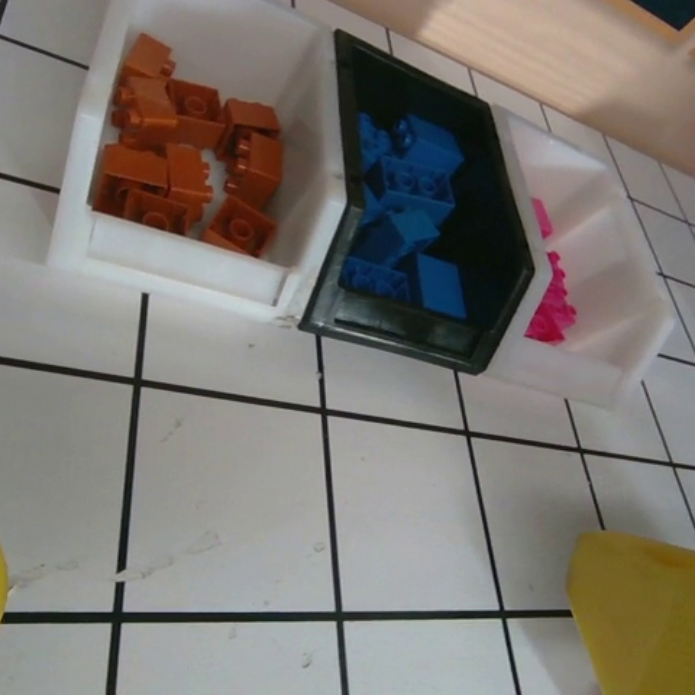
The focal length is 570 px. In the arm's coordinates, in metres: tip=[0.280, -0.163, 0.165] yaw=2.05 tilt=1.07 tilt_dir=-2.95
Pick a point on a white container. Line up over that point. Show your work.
White container: at (258, 51)
Where the gripper would land: (91, 631)
Offset right in the image: about 0.032 m
Offset up in the image: about 0.305 m
Image right, in the arm's axes = (cos(yaw), sin(yaw)) = (cos(2.05), sin(2.05)) = (-0.461, 0.887)
Image up, in the arm's axes = (-sin(yaw), cos(yaw)) = (-0.887, -0.461)
Move = offset right * image right + offset up * image up = 0.032 * (-0.461, 0.887) + 0.305 * (-0.887, -0.461) = (-0.285, -0.112) m
Target = tip + move = (0.280, -0.163) + (-0.285, -0.112) = (-0.005, -0.275) m
Length of the move = sqrt((-0.285)^2 + (-0.112)^2) = 0.306 m
Already lined up (within 0.02 m)? 0.306 >= 0.02, so no
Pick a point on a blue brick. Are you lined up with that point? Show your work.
Blue brick: at (403, 184)
Where the gripper would land: (91, 631)
Offset right in the image: about 0.140 m
Offset up in the image: about 0.257 m
Image right, in the arm's axes = (cos(yaw), sin(yaw)) = (cos(2.05), sin(2.05)) = (-0.461, 0.887)
Image up, in the arm's axes = (-sin(yaw), cos(yaw)) = (-0.887, -0.461)
Move = offset right * image right + offset up * image up = 0.140 * (-0.461, 0.887) + 0.257 * (-0.887, -0.461) = (-0.292, 0.006) m
Target = tip + move = (0.280, -0.163) + (-0.292, 0.006) = (-0.012, -0.157) m
Length of the move = sqrt((-0.292)^2 + 0.006^2) = 0.292 m
Lined up (within 0.02 m)? 0.292 >= 0.02, so no
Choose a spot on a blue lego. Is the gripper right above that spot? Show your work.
Blue lego: at (426, 144)
Where the gripper would land: (91, 631)
Offset right in the image: about 0.147 m
Offset up in the image: about 0.278 m
Image right, in the arm's axes = (cos(yaw), sin(yaw)) = (cos(2.05), sin(2.05)) = (-0.461, 0.887)
Image up, in the arm's axes = (-sin(yaw), cos(yaw)) = (-0.887, -0.461)
Move = offset right * image right + offset up * image up = 0.147 * (-0.461, 0.887) + 0.278 * (-0.887, -0.461) = (-0.314, 0.002) m
Target = tip + move = (0.280, -0.163) + (-0.314, 0.002) = (-0.034, -0.161) m
Length of the move = sqrt((-0.314)^2 + 0.002^2) = 0.314 m
Lined up (within 0.02 m)? 0.314 >= 0.02, so no
